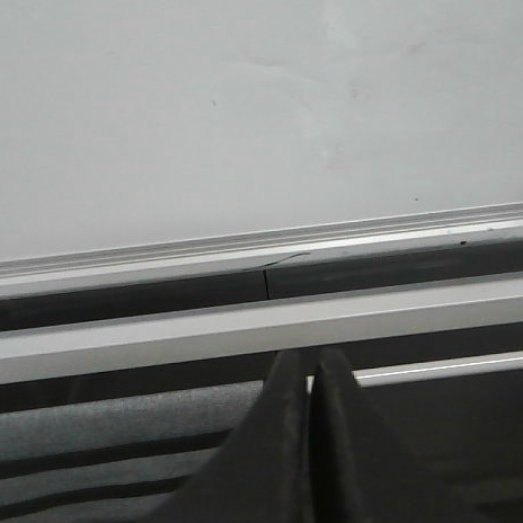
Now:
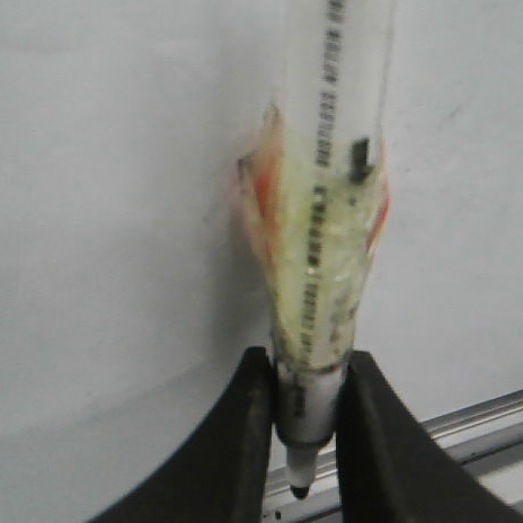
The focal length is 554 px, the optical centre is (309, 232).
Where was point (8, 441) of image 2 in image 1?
[488, 135]
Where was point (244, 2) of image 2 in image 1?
out of view
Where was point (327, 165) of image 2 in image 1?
out of view
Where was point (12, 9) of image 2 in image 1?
out of view
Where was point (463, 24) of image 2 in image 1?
out of view
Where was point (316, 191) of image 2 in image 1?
out of view
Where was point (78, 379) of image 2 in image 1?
out of view
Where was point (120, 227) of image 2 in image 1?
out of view
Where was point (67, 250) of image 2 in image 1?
out of view
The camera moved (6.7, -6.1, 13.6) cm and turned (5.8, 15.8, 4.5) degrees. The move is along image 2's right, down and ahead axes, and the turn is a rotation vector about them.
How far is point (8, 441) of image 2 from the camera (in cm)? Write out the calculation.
Same point in image 1: (488, 135)
Lens distortion: small
With the camera's turn undone = (488, 135) rotated by (-5.8, -15.8, -4.5) degrees = (323, 188)
Disparity in x = 323 - 8 = 315 px
Pixels from centre = 323 - 309 = 14 px
Depth = (focal length · move right - pixels from centre · move ahead) / disparity = (554 · 6.7 - 14 · 13.6) / 315 = (3711.8 - 190.4) / 315 = 3521.4 / 315 = 11.2 cm
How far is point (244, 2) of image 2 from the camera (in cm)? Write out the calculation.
Same point in image 1: out of view, so can't triangulate
Depth by eye ≈ 8.9 cm
